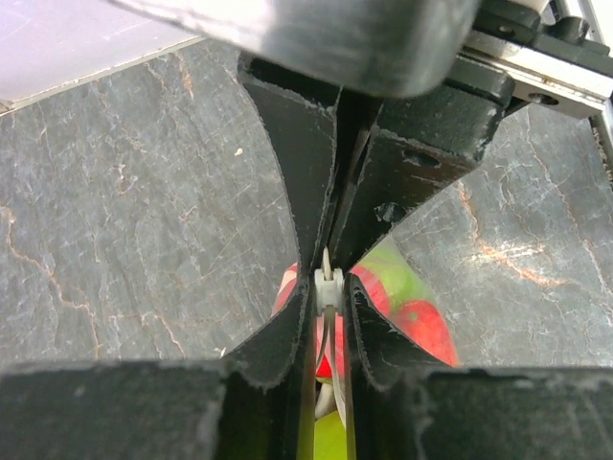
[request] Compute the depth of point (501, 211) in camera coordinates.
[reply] Depth: 34.9 centimeters.
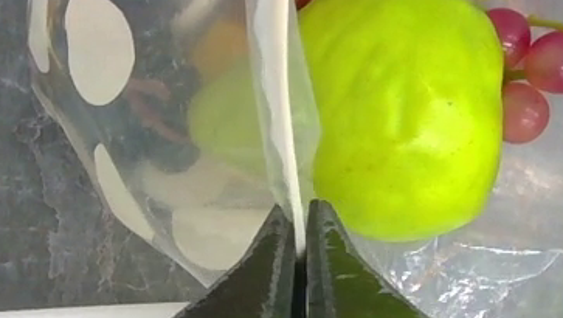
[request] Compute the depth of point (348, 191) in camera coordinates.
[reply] Depth: 17.0 centimeters.
